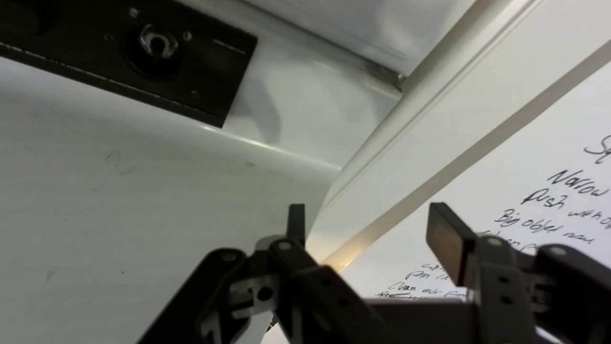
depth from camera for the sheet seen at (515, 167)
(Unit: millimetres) 229 millimetres
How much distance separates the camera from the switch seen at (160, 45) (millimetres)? 147 millimetres
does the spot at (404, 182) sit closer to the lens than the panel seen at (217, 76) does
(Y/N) N
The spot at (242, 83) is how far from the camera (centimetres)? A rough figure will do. 17 centimetres
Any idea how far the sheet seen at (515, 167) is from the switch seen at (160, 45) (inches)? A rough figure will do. 9 inches
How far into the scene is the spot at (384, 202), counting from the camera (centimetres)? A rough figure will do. 27 centimetres
